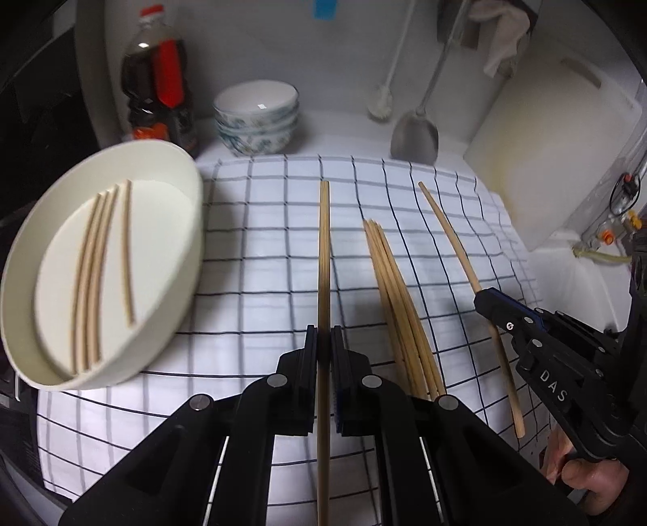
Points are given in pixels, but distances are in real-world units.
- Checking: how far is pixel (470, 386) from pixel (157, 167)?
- around 0.441 metres
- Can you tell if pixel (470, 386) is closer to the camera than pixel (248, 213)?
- yes
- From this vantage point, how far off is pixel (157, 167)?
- around 0.238 metres
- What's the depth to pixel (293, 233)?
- around 0.274 metres
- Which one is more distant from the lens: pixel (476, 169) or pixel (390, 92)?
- pixel (476, 169)
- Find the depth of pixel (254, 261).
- around 0.248 metres
